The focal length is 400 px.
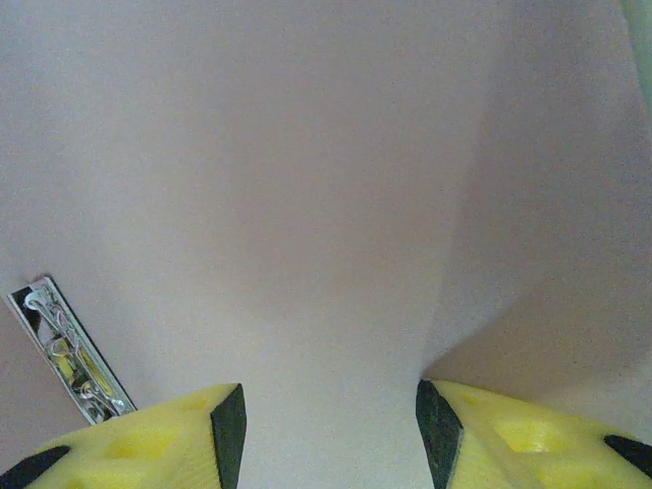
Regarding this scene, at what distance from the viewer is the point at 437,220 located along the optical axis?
0.07 meters

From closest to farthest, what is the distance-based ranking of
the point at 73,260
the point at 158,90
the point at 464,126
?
the point at 464,126
the point at 158,90
the point at 73,260

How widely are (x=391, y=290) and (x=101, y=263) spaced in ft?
0.35

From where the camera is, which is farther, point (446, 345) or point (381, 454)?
point (381, 454)

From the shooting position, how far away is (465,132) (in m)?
0.06

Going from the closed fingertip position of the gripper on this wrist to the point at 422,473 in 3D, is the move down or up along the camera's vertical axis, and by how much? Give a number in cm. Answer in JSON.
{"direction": "down", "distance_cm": 2.3}

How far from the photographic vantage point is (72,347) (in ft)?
0.60

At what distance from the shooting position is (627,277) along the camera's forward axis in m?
0.06

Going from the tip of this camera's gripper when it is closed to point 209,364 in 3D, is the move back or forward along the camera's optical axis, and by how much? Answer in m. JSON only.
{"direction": "forward", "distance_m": 0.035}

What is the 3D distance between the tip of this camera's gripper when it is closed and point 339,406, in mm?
13

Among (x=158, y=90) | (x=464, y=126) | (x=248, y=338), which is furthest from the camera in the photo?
(x=248, y=338)

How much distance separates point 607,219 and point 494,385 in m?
0.04

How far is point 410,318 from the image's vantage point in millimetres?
80

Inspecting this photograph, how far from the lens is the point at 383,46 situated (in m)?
0.06

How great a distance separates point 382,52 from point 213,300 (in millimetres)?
79

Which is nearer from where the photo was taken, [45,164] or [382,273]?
[382,273]

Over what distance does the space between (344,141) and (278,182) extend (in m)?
0.02

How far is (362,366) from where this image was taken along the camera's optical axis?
0.09 meters

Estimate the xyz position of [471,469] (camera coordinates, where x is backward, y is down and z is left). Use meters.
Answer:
(-0.064, 0.037, -0.023)

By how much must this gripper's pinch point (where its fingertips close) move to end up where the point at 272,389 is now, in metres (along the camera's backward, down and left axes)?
(-0.023, 0.006, 0.018)

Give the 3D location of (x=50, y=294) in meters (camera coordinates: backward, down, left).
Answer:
(-0.170, 0.022, 0.121)

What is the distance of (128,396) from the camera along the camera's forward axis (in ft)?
0.57

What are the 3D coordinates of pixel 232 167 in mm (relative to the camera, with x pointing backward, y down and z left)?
(-88, -17, 21)

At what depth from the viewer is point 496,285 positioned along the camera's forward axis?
0.07 metres

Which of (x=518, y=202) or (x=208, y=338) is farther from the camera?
(x=208, y=338)

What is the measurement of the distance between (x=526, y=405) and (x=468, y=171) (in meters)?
0.05

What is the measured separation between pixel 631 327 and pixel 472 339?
26mm
